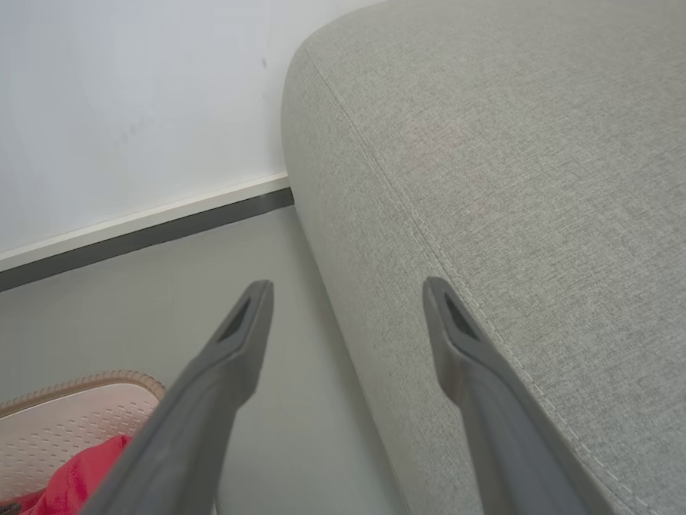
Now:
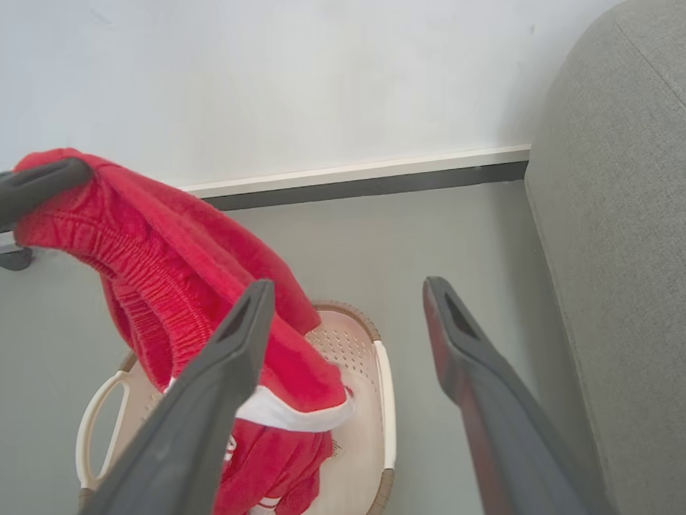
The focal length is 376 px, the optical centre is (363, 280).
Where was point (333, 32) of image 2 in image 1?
[49, 81]
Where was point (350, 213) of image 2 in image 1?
[139, 265]
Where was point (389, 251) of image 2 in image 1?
[186, 297]
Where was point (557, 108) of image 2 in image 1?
[288, 132]
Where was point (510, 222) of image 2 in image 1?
[302, 243]
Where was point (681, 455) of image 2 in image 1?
[399, 431]
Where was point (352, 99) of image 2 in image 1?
[98, 147]
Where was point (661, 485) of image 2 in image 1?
[401, 463]
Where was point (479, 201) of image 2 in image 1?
[272, 229]
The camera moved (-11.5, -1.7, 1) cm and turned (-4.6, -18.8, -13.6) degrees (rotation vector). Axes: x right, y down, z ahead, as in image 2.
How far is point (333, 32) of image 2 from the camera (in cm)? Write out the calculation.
Match in image 1: (49, 81)
Lens distortion: too large to triangulate
Depth ≈ 49.5 cm
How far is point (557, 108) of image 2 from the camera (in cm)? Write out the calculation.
Match in image 1: (288, 132)
Lens distortion: small
With the camera's turn undone = (288, 132) rotated by (4.6, 18.8, 13.6) degrees = (453, 96)
Parallax in x = 453 - 557 = -104 px
Pixels from centre = 453 - 363 = 90 px
Depth = (focal length · move right - pixels from centre · move ahead) / parallax = (376 · (-11.5) - 90 · 1) / (-104) = (-4324 - 90) / (-104) = -4414 / (-104) = 42.4 cm
